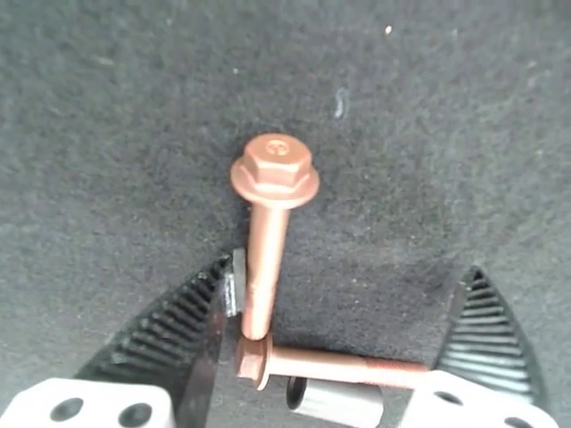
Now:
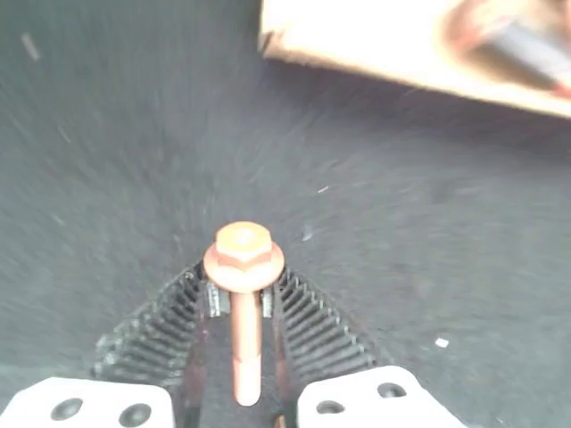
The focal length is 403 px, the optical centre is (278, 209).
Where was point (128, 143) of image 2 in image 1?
out of view
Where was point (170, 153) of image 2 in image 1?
out of view
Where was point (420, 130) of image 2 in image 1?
out of view
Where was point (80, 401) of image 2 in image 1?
on the gripper
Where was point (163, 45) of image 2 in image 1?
out of view
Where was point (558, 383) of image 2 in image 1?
out of view
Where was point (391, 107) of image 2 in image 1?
out of view
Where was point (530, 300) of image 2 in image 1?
out of view
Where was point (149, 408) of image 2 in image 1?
on the gripper
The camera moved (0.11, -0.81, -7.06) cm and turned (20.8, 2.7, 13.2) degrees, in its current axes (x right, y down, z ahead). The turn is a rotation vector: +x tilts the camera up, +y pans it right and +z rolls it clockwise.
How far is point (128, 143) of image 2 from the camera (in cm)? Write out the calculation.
Match in image 1: out of view, so can't triangulate
Depth by eye ≈ 13.8 cm
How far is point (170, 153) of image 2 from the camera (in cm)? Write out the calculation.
Match in image 1: out of view, so can't triangulate
Depth by eye ≈ 14.0 cm
